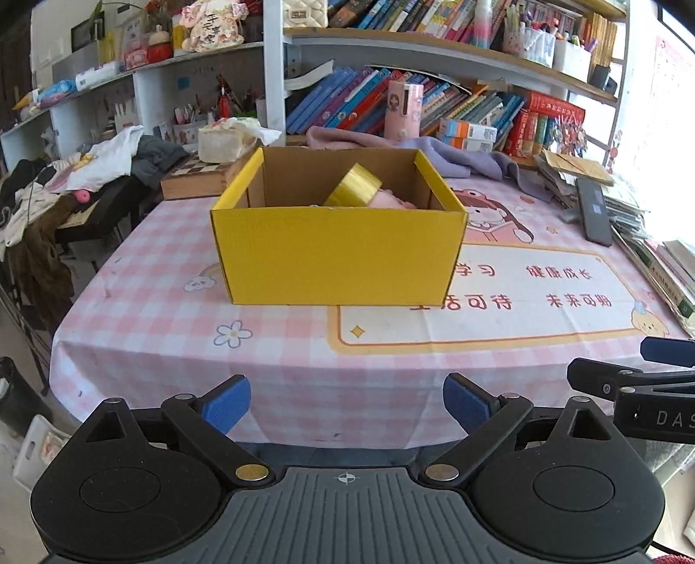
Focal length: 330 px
Where along the depth axis is the spot at (297, 358), counting from the camera?
=> 11.9 in
What's the distance from my viewpoint to the spot at (94, 344)?
=> 11.6 in
Work out which of the spot at (521, 486) and the spot at (464, 155) is closer to the camera.
=> the spot at (521, 486)
Which has the larger depth value, the spot at (560, 60) or the spot at (547, 376)?
=> the spot at (560, 60)
What is the true 3D distance from the spot at (297, 358) to the spot at (554, 316)?
=> 12.6 in
